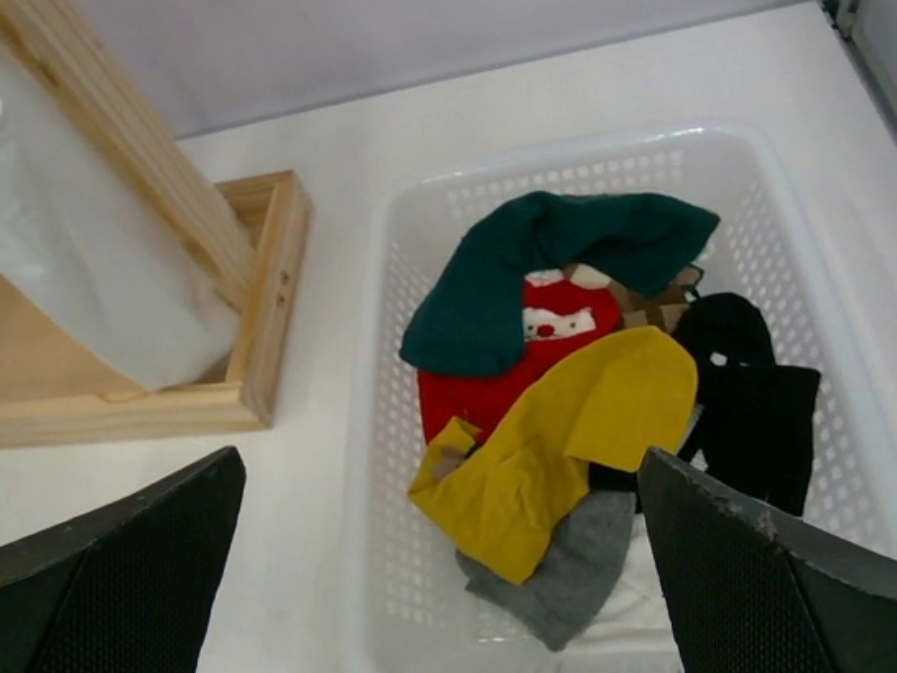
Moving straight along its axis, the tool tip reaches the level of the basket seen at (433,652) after 3.0 centimeters.
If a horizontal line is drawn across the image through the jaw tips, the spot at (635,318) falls above it.
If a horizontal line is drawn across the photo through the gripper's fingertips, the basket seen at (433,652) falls below it.
